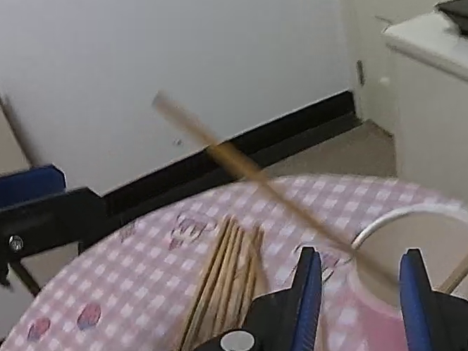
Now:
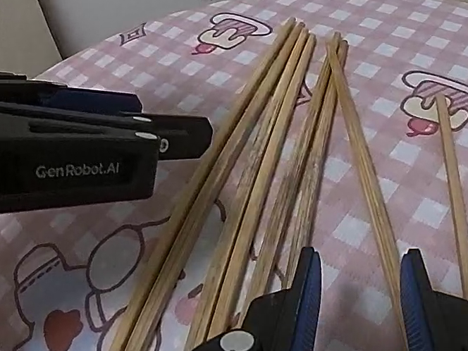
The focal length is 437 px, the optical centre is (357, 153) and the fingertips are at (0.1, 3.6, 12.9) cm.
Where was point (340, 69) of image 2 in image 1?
[257, 253]
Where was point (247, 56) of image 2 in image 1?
[202, 247]
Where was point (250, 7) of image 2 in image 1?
[201, 205]
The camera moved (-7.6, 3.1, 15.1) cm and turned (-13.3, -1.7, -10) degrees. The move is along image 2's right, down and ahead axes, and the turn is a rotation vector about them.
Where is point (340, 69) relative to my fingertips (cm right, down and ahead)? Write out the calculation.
Match in image 1: (257, 253)
Lens distortion: too large to triangulate
Depth ≈ 23.8 cm
Right of the camera = (x - centre x) · depth / focal length = (340 - 357) · 23.8 / 437 = -0.9 cm
Down from the camera = (y - centre y) · depth / focal length = (69 - 153) · 23.8 / 437 = -4.6 cm
From the fingertips = (right, down, depth) - fingertips = (-0.9, -4.6, 23.8) - (0.1, 3.6, 12.9) = (-1.0, -8.2, 10.9) cm
Between the fingers? no
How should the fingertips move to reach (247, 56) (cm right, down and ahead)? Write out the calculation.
Match in image 1: (202, 247)
Lens distortion: too large to triangulate
Depth ≈ 25.9 cm
Right of the camera ≈ -6.8 cm
Down from the camera ≈ -6.0 cm
From the fingertips = (right, down, depth) - fingertips = (-6.8, -6.0, 25.9) - (0.1, 3.6, 12.9) = (-6.9, -9.6, 13.0) cm
Between the fingers? no
